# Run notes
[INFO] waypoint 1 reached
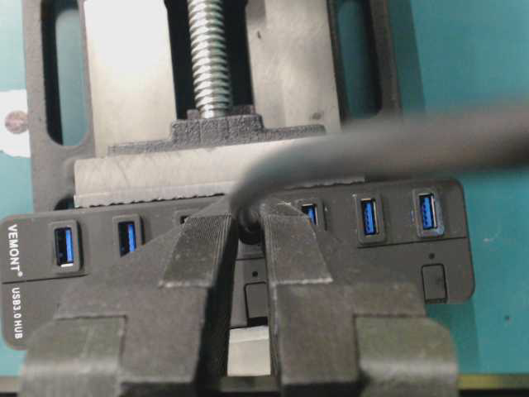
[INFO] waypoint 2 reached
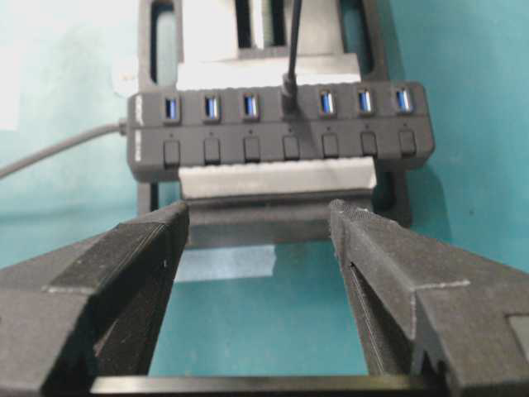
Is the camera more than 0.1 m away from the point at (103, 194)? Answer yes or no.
Yes.
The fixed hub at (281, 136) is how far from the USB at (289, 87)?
0.028 m
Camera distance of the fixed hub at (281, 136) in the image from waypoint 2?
It's roughly 0.282 m from the lens.
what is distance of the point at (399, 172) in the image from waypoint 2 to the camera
The point at (399, 172) in the image from waypoint 2 sits about 0.329 m away.
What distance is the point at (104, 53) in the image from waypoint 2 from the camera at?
The depth is 0.361 m.
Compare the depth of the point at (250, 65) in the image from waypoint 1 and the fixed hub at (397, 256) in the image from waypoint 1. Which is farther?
I think the point at (250, 65) in the image from waypoint 1.
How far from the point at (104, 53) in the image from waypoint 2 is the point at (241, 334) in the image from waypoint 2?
Close to 0.207 m.
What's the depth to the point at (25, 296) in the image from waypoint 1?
The point at (25, 296) in the image from waypoint 1 sits about 0.178 m away.
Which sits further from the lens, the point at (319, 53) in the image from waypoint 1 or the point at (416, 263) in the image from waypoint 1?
The point at (319, 53) in the image from waypoint 1, it's more distant.
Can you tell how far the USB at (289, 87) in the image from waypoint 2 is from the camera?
It's 0.265 m away.
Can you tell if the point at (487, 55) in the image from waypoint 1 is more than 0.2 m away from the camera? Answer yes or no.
Yes.
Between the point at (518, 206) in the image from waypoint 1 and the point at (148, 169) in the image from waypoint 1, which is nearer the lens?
The point at (148, 169) in the image from waypoint 1, by the look of it.
